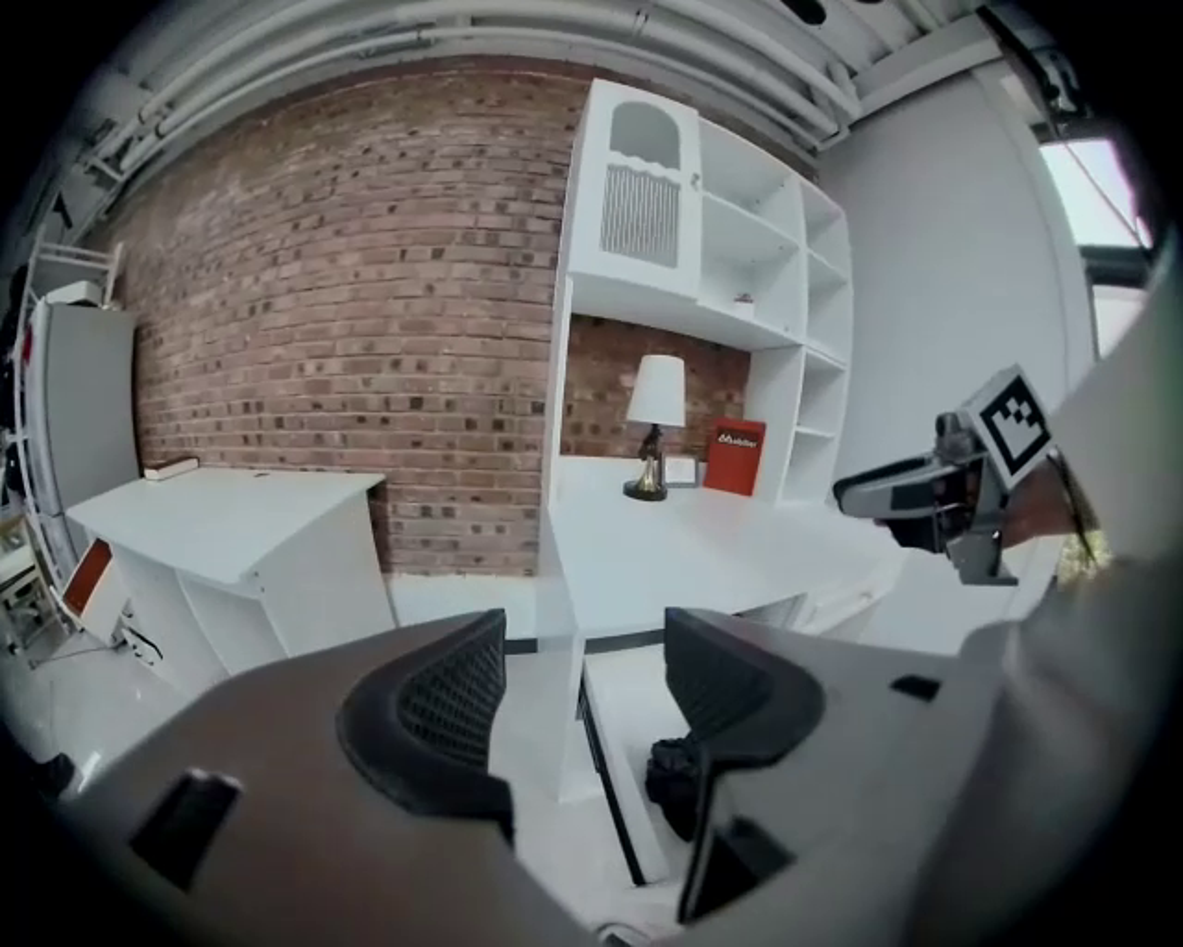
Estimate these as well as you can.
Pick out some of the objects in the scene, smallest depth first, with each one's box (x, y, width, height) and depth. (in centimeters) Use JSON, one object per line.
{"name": "white side desk", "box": [540, 459, 364, 423], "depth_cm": 42.6}
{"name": "white table lamp", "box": [623, 355, 63, 146], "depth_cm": 66.9}
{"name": "red book", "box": [702, 418, 63, 78], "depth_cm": 86.8}
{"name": "small white picture frame", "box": [665, 455, 34, 33], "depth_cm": 91.2}

